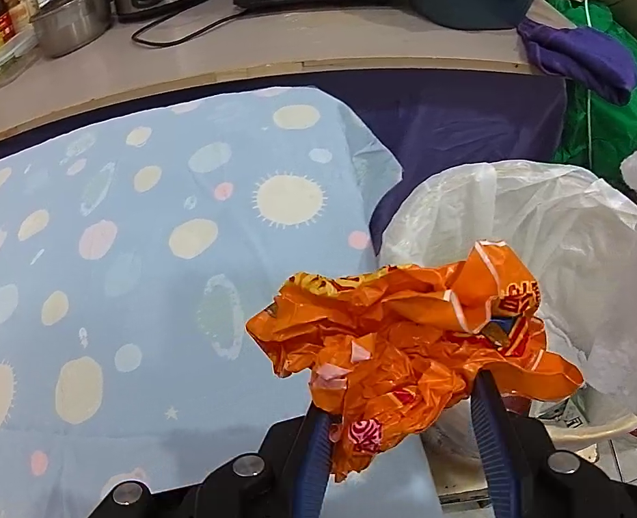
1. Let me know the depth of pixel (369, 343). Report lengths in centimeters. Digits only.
10.0
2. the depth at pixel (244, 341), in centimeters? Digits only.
29.3
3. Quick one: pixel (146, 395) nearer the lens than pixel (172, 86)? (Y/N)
Y
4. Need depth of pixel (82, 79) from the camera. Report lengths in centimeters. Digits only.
56.5
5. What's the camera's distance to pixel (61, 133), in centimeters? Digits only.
52.6
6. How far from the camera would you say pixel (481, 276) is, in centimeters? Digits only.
9.9
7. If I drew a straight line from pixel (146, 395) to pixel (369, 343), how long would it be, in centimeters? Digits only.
23.0
